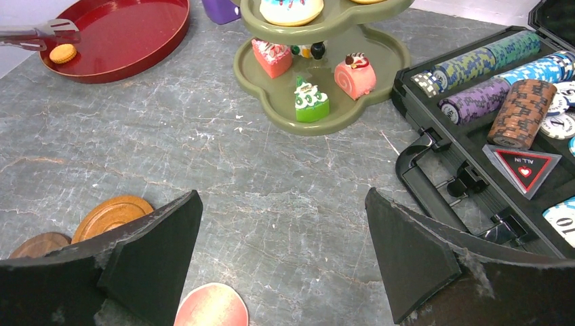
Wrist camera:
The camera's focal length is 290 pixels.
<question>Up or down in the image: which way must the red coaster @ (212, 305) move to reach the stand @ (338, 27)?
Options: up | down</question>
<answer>up</answer>
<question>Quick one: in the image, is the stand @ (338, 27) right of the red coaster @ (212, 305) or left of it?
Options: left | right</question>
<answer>right</answer>
